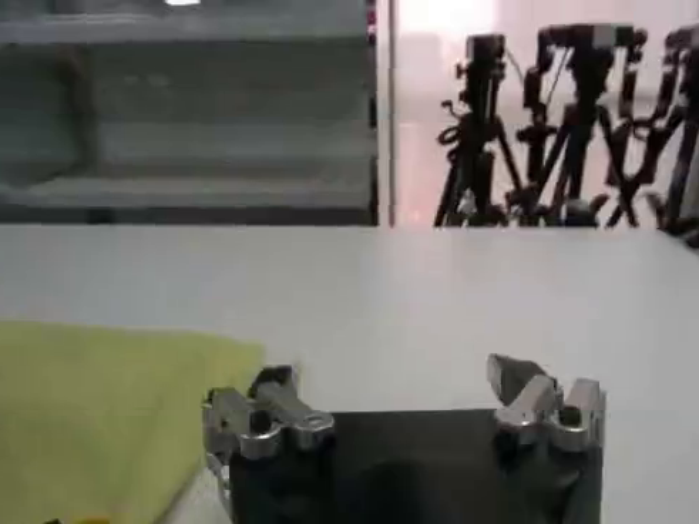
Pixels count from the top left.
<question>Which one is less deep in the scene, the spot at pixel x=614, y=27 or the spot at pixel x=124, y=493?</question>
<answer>the spot at pixel x=124, y=493</answer>
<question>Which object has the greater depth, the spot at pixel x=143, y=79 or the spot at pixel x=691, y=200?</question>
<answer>the spot at pixel x=143, y=79</answer>
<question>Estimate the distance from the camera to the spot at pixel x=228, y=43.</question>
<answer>approx. 1362 mm</answer>
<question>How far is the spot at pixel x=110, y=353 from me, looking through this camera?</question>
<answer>approx. 393 mm</answer>
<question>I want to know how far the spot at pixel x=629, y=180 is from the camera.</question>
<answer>approx. 1226 mm</answer>
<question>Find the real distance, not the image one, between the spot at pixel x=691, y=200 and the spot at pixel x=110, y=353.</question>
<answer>approx. 1305 mm</answer>
